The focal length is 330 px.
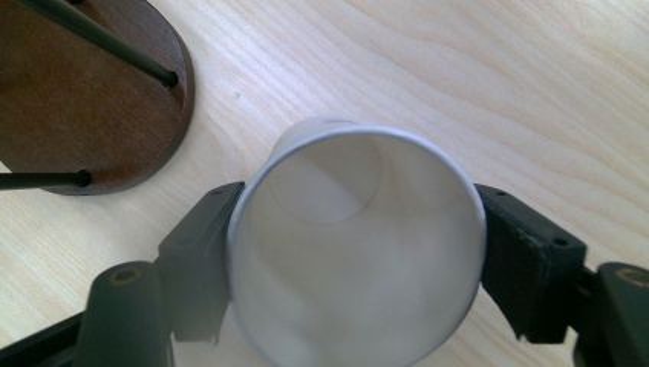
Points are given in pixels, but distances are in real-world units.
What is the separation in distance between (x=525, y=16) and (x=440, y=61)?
0.05 metres

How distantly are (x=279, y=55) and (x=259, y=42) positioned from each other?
0.01 meters

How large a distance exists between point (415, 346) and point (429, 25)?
15.0 cm

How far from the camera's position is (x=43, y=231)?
172 mm

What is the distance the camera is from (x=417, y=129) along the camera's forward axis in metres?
0.17

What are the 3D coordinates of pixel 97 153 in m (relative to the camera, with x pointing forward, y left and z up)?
(0.161, 0.110, 0.014)

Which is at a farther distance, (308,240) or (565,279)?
(308,240)

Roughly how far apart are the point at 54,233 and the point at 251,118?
120mm

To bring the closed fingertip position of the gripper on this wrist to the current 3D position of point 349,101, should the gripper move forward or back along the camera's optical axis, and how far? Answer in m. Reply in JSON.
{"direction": "forward", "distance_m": 0.056}

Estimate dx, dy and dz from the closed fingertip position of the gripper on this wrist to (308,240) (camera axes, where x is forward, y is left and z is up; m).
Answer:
(0.028, 0.015, -0.018)

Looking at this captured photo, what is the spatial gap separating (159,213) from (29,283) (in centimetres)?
7.8

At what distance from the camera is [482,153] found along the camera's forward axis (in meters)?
0.17

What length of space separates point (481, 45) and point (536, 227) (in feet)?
0.42

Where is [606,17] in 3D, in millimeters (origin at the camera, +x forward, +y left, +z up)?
(164, -140, 82)

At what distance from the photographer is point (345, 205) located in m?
0.15

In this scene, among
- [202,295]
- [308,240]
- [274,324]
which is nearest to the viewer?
[202,295]

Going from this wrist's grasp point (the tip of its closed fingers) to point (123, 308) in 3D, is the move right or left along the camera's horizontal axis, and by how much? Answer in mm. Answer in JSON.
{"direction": "left", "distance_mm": 42}

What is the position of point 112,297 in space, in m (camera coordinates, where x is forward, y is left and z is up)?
(0.056, 0.036, -0.020)

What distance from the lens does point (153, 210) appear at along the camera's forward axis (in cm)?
17.0

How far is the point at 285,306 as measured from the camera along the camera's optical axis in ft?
0.31

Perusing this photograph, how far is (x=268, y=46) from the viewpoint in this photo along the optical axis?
6.69 inches

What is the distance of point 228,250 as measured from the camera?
2.86 inches

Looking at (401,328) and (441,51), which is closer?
(401,328)

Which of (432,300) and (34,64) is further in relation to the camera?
(34,64)

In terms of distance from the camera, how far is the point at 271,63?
0.17 m

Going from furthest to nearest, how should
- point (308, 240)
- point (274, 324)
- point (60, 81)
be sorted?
point (60, 81) → point (308, 240) → point (274, 324)

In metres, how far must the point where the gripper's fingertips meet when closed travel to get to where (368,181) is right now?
0.04
